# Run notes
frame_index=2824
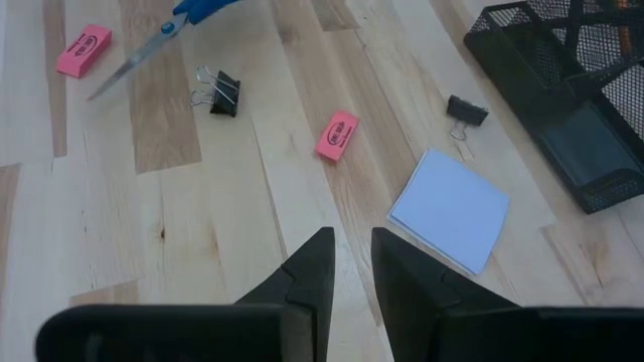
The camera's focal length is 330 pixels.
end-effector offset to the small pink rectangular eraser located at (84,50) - left: 8.0 in, then up: 2.5 in, then forward: 7.3 in
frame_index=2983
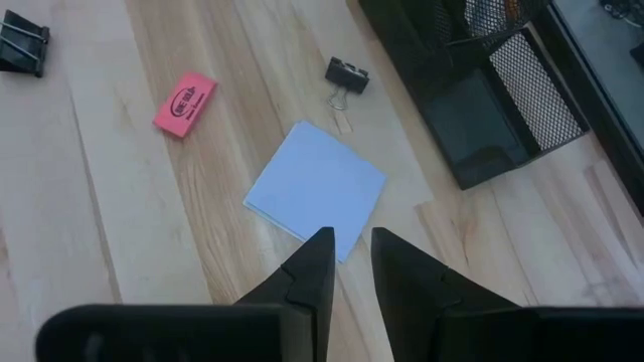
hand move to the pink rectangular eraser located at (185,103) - left: 3.9 in, then up: 1.1 in, then forward: 4.8 in
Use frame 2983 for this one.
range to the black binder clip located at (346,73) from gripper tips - 6.9 in
